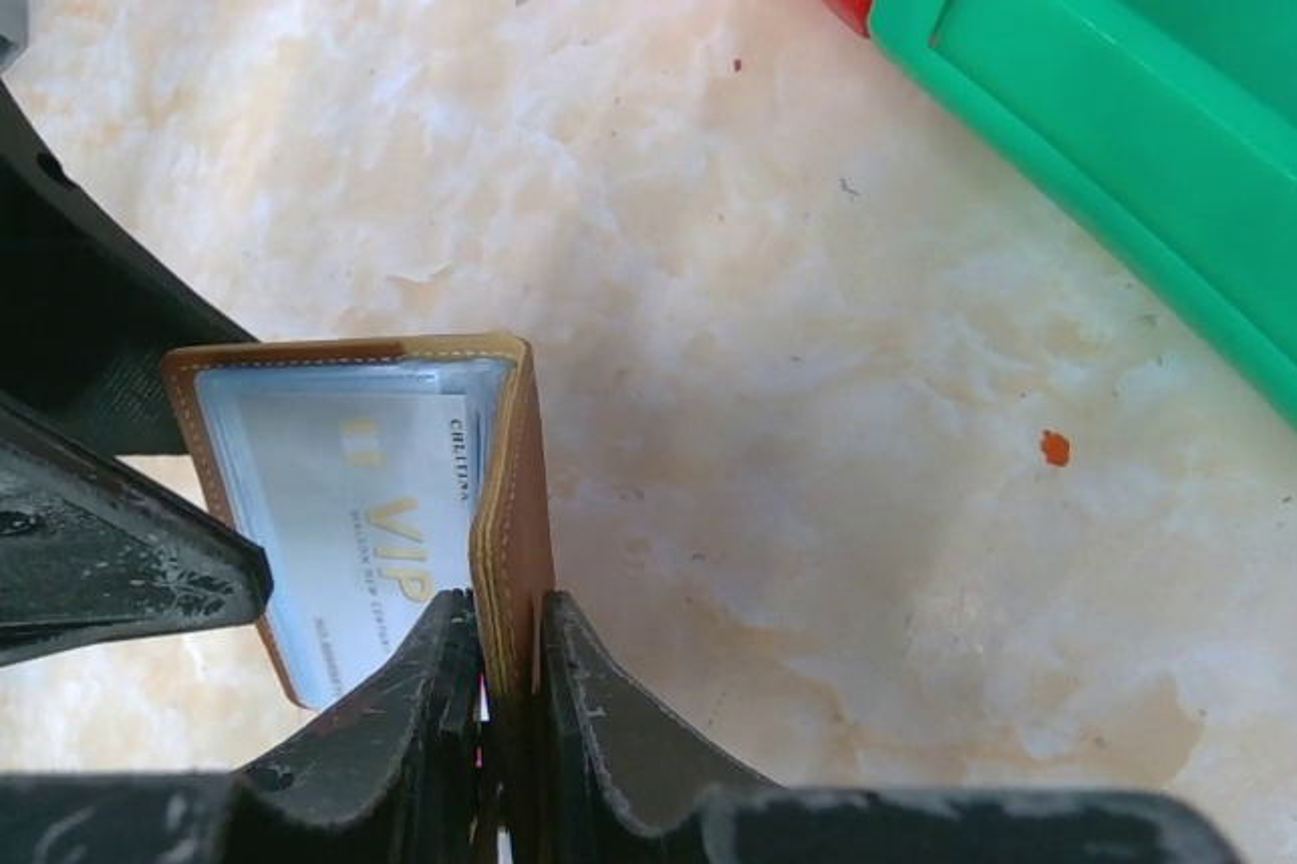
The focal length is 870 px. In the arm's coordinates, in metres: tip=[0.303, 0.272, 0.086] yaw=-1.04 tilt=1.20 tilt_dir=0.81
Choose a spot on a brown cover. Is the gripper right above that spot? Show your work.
Brown cover: at (510, 554)
Spot straight below the gripper: (686, 634)
Error right in the picture ≈ 0.016 m, after correcting for the viewing angle (in raw pixels, the point is left of the landing spot)
Error up in the picture ≈ 0.006 m
Picture right, in the arm's axes = (cos(yaw), sin(yaw)) = (cos(-1.04), sin(-1.04)) = (0.506, -0.862)
Picture up, in the arm's axes = (-sin(yaw), cos(yaw)) = (0.862, 0.506)
Move = error right × picture right + error up × picture up = 0.016 × (0.506, -0.862) + 0.006 × (0.862, 0.506) = (0.013, -0.011) m
Target = tip + move = (0.303, 0.272) + (0.013, -0.011) = (0.316, 0.261) m
Length of the move = √(0.013² + (-0.011)²) = 0.017 m
Lined up (within 0.02 m)? 0.017 < 0.02, so yes
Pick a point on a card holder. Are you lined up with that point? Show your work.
Card holder: at (309, 417)
Spot straight below the gripper: (686, 634)
Error right in the picture ≈ -0.044 m
Error up in the picture ≈ 0.041 m
Picture right, in the arm's axes = (cos(yaw), sin(yaw)) = (cos(-1.04), sin(-1.04)) = (0.506, -0.862)
Picture up, in the arm's axes = (-sin(yaw), cos(yaw)) = (0.862, 0.506)
Move = error right × picture right + error up × picture up = -0.044 × (0.506, -0.862) + 0.041 × (0.862, 0.506) = (0.013, 0.059) m
Target = tip + move = (0.303, 0.272) + (0.013, 0.059) = (0.316, 0.331) m
Length of the move = √(0.013² + 0.059²) = 0.060 m
Lined up (within 0.02 m)? 0.060 ≥ 0.02, so no
